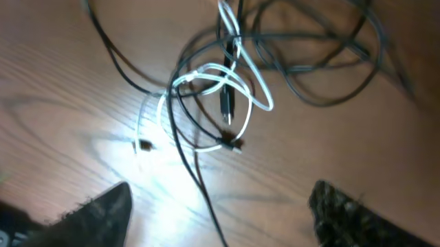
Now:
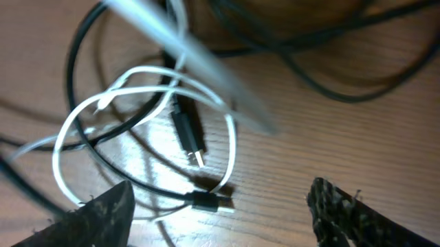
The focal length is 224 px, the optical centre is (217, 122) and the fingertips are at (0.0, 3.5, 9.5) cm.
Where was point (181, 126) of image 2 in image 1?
[224, 99]
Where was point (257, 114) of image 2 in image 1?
[265, 102]
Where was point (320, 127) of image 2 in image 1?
[296, 118]
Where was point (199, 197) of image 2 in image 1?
[223, 141]
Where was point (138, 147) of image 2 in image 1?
[197, 106]
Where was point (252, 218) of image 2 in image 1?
[248, 163]
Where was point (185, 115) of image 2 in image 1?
[228, 94]
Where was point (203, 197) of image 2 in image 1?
[226, 142]
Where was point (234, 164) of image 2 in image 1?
[246, 128]
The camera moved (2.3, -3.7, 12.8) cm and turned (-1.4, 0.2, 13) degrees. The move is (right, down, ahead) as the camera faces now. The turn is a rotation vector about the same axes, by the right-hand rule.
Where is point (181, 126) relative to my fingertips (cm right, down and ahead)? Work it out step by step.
Same point in image 1: (224, 99)
Lens distortion: small
With the camera's turn undone = (224, 99) rotated by (1.4, -0.2, -13) degrees = (217, 93)
Shift in x = 217 - 181 = 36 px
Pixels from centre = 217 - 217 = 0 px
Depth = (focal length * move right - pixels from centre * move ahead) / shift = (224 * 2.3 - 0 * 12.8) / 36 = (515.2 - 0) / 36 = 515.2 / 36 = 14.3 cm
Right of the camera = (x - centre x) * depth / focal length = (181 - 217) * 14.3 / 224 = -2.3 cm
Down from the camera = (y - centre y) * depth / focal length = (126 - 122) * 14.3 / 224 = 0.3 cm
From the fingertips = (right, down, depth) - fingertips = (-2.3, 0.3, 14.3) - (0.0, 3.5, 9.5) = (-2.3, -3.2, 4.8) cm
Is that point where the fingertips would close? no
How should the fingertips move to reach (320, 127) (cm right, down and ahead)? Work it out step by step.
Same point in image 1: (296, 118)
Lens distortion: small
With the camera's turn undone = (296, 118) rotated by (1.4, -0.2, -13) degrees = (292, 95)
Shift in y = 95 - 127 = -32 px
Pixels from centre = 95 - 122 = -27 px
Depth = (focal length * move down - pixels from centre * move ahead) / shift = (224 * (-3.7) - (-27) * 12.8) / (-32) = (-828.8 - (-345.6)) / (-32) = -483.2 / (-32) = 15.1 cm
Right of the camera = (x - centre x) * depth / focal length = (320 - 217) * 15.1 / 224 = 6.9 cm
Down from the camera = (y - centre y) * depth / focal length = (127 - 122) * 15.1 / 224 = 0.3 cm
From the fingertips = (right, down, depth) - fingertips = (6.9, 0.3, 15.1) - (0.0, 3.5, 9.5) = (6.9, -3.2, 5.6) cm
Is that point where the fingertips would close? no
